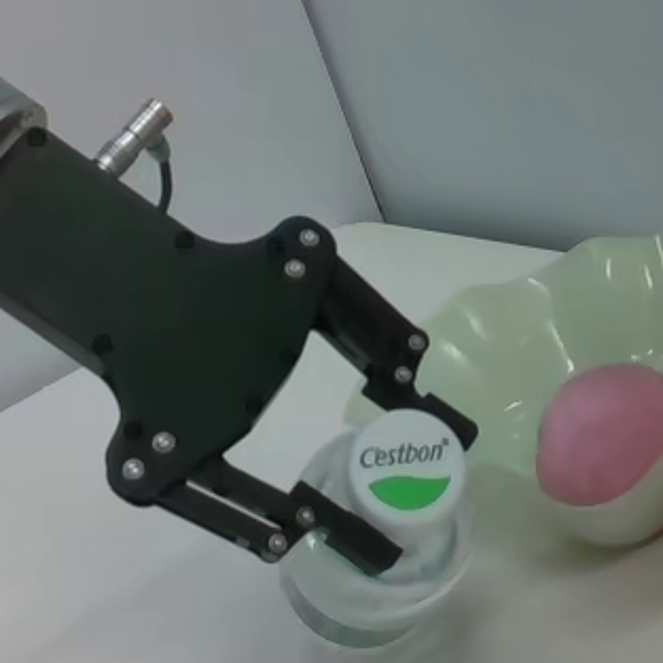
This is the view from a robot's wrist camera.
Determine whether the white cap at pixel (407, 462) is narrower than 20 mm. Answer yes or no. no
